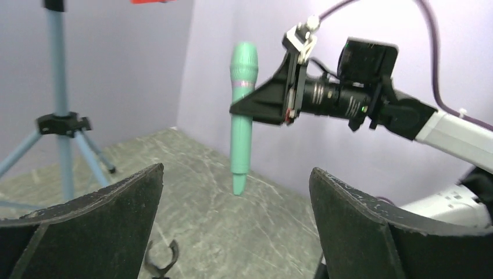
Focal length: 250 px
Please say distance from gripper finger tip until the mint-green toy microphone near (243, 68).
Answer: Roughly 26.0 cm
